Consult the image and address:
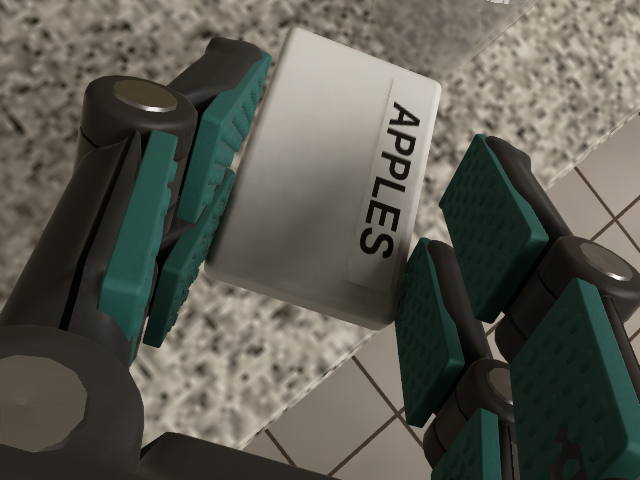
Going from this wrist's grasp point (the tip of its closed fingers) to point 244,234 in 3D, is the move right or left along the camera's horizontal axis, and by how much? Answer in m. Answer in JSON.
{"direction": "left", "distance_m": 0.022}

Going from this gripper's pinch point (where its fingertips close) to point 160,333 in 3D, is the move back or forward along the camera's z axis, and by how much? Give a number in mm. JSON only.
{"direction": "back", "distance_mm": 18}

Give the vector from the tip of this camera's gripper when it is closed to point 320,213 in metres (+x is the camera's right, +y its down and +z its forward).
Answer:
(-0.003, -0.002, 0.021)

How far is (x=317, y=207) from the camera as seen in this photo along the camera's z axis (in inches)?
5.92

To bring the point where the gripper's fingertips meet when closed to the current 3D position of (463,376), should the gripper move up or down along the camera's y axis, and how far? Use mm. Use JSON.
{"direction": "down", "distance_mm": 31}

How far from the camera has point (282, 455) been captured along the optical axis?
1014mm

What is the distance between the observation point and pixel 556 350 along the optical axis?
0.08 m

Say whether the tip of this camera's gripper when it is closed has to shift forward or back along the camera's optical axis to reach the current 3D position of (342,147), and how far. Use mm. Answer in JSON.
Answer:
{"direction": "forward", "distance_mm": 30}

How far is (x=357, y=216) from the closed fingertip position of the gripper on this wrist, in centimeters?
2.4

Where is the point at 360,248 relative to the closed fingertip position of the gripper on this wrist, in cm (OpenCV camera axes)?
(0.7, 0.7, 1.9)

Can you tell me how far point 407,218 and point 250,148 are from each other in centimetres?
4.6

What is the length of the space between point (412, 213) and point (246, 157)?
47mm

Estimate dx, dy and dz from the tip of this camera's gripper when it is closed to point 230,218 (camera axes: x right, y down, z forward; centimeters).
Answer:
(-2.5, -0.1, 1.4)

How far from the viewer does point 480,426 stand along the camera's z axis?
0.10 meters

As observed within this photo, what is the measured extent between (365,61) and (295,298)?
75 millimetres

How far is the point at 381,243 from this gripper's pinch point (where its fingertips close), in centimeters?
2.5

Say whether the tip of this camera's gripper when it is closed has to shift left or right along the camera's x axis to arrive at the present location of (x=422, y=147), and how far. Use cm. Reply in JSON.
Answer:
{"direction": "right", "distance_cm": 2.6}

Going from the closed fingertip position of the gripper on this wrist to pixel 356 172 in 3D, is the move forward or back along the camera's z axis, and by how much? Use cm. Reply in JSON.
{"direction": "forward", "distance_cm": 2.8}

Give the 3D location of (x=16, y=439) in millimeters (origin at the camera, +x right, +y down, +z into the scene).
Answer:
(-18, 12, 35)

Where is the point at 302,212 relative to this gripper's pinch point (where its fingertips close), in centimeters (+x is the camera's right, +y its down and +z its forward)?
(-0.8, -0.3, 2.0)
